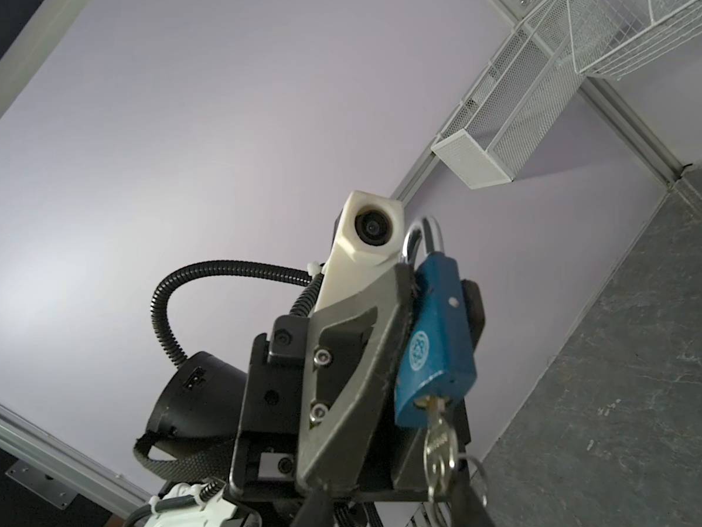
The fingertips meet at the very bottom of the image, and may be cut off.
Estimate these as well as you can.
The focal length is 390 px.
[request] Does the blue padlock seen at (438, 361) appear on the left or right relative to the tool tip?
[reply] right
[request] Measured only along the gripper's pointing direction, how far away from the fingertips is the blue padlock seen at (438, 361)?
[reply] Close to 19 mm.
